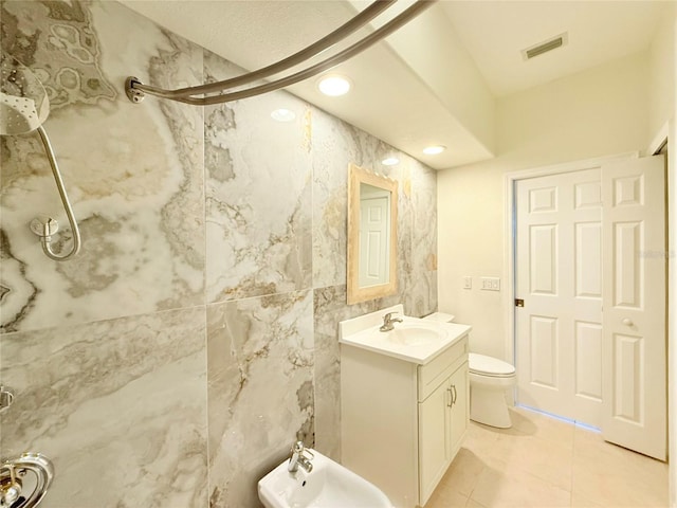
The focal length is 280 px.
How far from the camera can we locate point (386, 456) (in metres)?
1.52

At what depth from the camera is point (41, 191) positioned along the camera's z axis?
77 cm

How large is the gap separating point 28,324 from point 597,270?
314cm

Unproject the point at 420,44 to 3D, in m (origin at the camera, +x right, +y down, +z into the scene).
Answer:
(0.39, -0.98, 1.33)

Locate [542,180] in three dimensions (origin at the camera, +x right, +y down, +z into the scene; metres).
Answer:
(1.71, -0.62, 2.36)

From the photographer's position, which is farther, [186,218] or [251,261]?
[251,261]

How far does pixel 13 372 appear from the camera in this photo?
28.8 inches

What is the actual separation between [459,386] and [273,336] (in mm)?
1250

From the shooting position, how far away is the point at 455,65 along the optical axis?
1.73 meters

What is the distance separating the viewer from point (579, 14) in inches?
66.0

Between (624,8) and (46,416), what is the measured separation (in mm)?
3221

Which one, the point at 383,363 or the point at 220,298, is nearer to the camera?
the point at 220,298

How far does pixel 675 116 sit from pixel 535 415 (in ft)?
7.41

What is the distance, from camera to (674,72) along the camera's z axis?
4.54 feet

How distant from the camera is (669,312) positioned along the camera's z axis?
1.65 metres

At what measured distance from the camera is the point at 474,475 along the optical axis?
1.75 meters

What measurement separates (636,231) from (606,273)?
324mm

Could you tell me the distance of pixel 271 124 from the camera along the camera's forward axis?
1329mm

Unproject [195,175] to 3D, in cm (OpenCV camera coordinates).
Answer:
(-54, -30, 107)

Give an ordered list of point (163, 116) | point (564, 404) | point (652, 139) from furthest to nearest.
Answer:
point (564, 404) → point (652, 139) → point (163, 116)

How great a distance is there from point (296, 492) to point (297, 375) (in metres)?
0.47

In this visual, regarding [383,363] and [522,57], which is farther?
[522,57]

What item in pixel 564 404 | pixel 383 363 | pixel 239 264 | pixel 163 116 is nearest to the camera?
pixel 163 116
